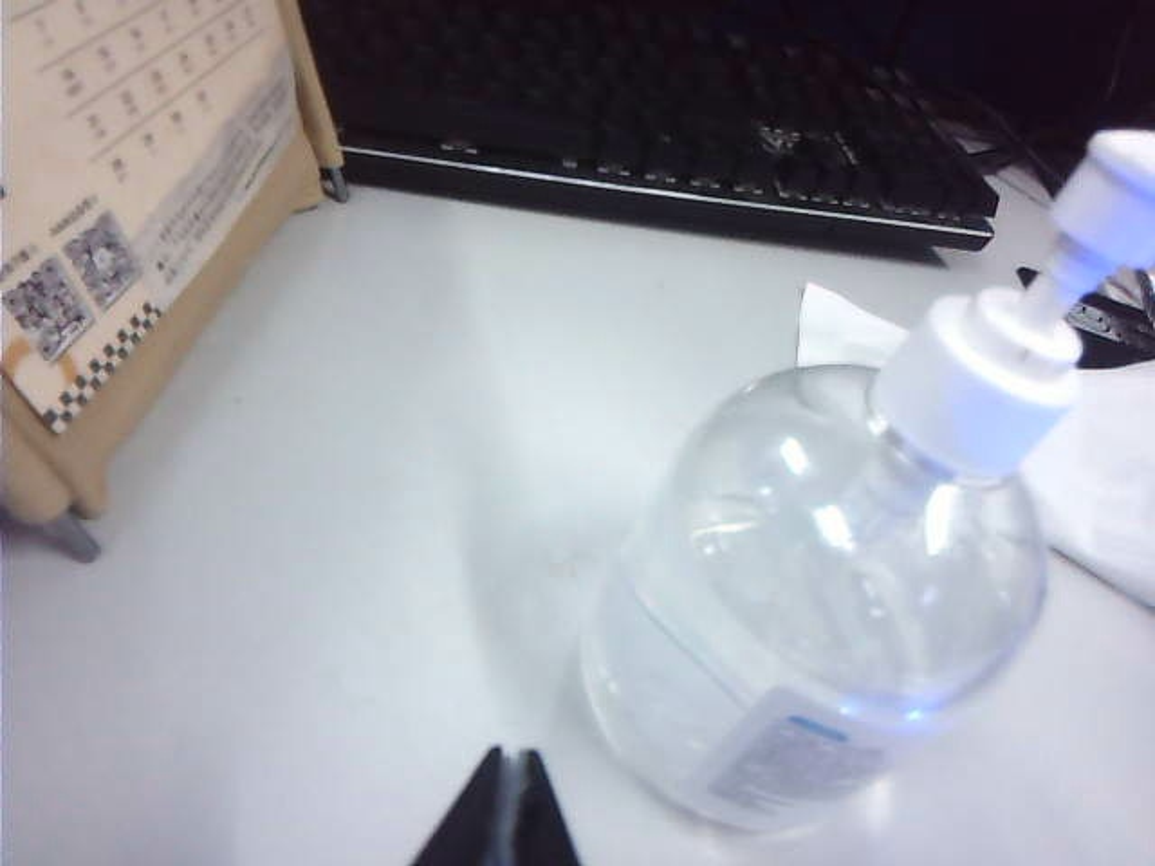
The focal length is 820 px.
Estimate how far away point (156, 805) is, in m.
0.17
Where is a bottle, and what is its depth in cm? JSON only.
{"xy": [827, 576], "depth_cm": 14.7}
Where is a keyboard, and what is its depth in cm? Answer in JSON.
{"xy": [692, 116], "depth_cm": 40.1}
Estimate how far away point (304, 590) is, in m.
0.21
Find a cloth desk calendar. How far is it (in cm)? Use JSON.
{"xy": [170, 130], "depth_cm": 22.6}
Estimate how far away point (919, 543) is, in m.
0.15
